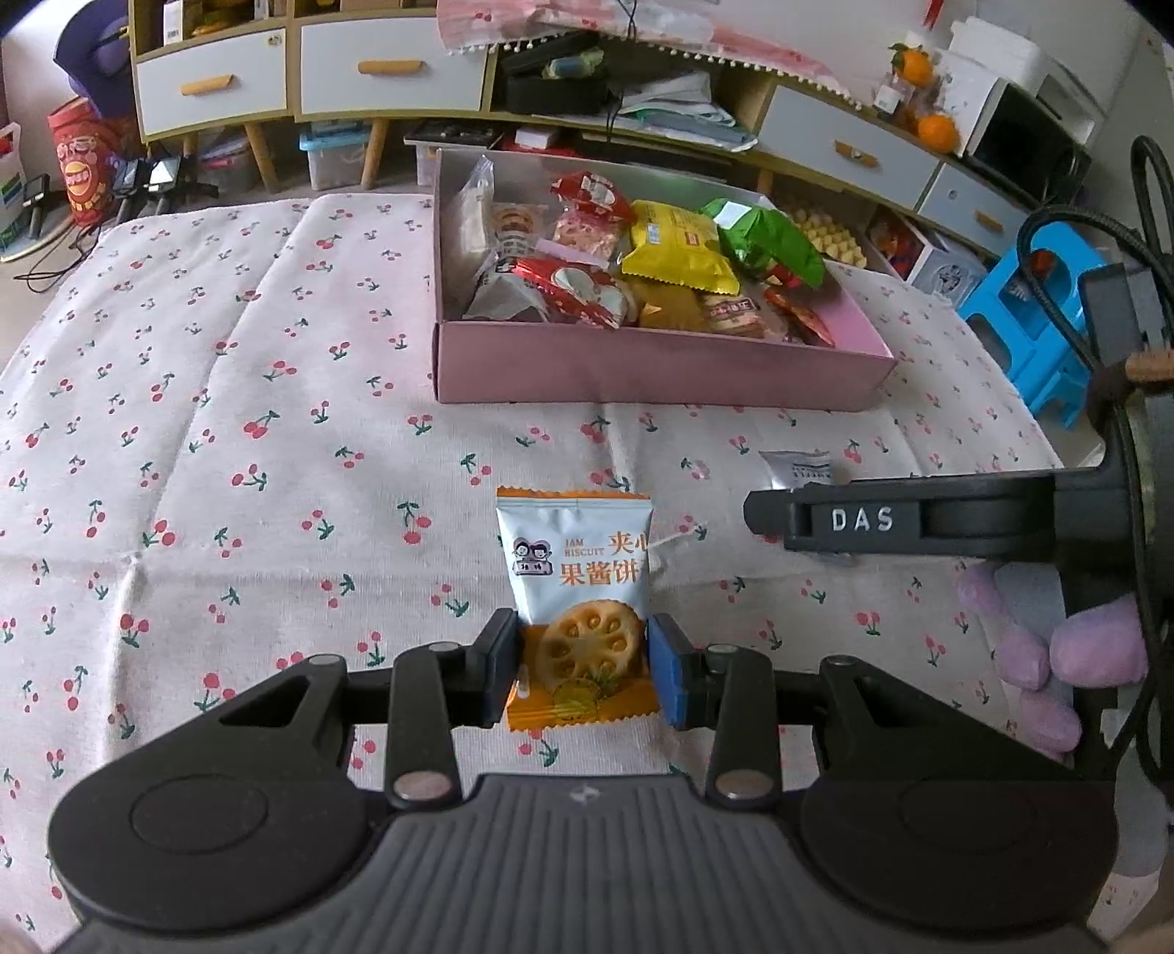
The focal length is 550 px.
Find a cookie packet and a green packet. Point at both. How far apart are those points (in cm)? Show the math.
Cookie packet: at (577, 548), depth ≈ 15.9 cm
Green packet: at (760, 240), depth ≈ 27.7 cm
Difference in the image plane ≈ 19.3 cm
Depth difference = 27.7 − 15.9 = 11.8 cm
Straight-line distance = √(difference in the image plane² + depth difference²) = √(19.3² + 11.8²) = 22.6 cm
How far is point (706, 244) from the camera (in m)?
0.28
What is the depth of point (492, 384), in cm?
23.0
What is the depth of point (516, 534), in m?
0.16
